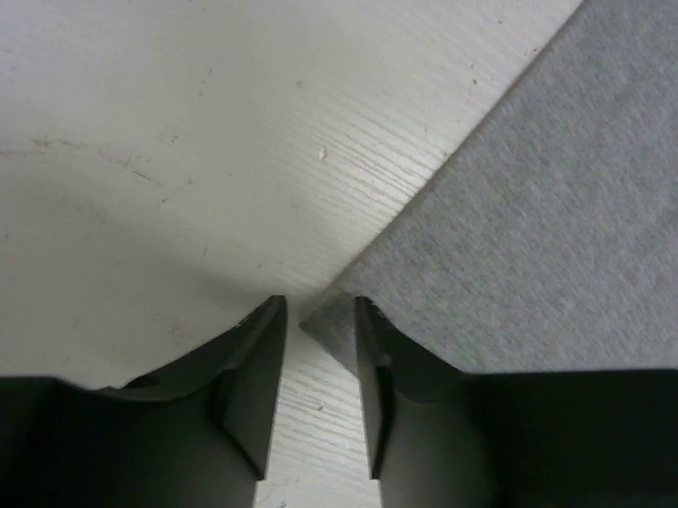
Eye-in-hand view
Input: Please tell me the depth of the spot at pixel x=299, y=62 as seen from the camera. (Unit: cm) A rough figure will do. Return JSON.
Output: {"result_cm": 14}
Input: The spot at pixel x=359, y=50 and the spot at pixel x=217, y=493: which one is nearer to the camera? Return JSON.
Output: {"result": "spot at pixel x=217, y=493"}
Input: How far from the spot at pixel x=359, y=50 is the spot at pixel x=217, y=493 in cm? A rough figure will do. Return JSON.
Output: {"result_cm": 14}
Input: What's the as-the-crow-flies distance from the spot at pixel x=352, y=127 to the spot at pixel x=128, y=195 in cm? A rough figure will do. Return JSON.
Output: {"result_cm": 8}
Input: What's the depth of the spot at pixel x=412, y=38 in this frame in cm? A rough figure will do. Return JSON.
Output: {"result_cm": 15}
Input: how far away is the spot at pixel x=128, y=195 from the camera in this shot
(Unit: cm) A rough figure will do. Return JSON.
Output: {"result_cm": 14}
